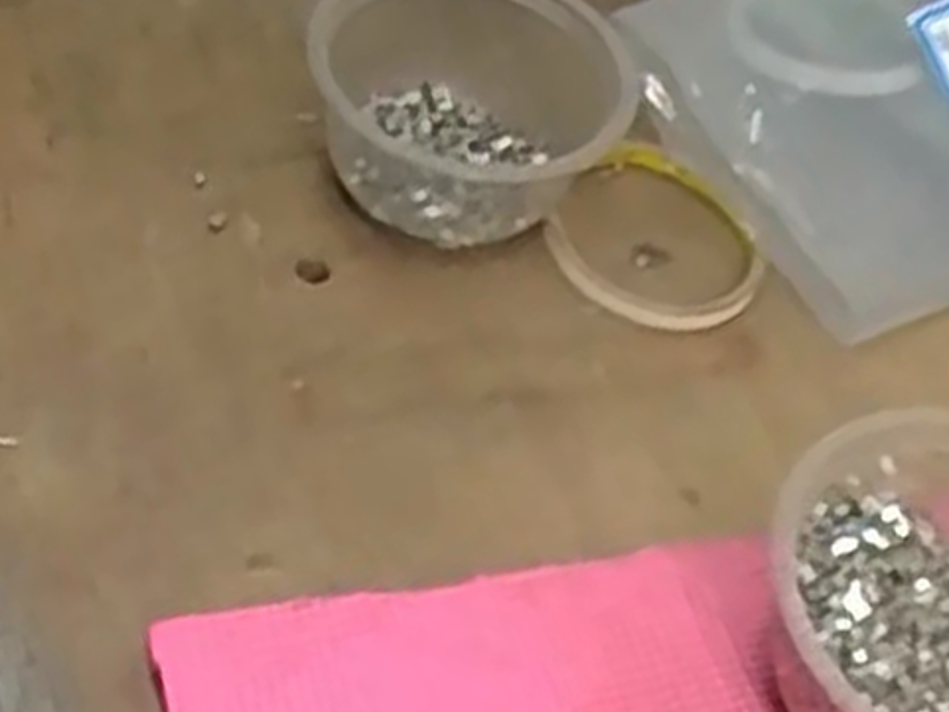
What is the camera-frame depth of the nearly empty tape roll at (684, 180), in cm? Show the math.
Opposite edges: (591, 170), (738, 316)
Real span across the view ≈ 7.7 cm
Span in pixels = √((738 - 591)² + (316 - 170)²) = 207 px
Focal length ≈ 1580 px
Depth = focal length · real span / span in pixels = 1580 · 7.7 / 207 = 58.8 cm
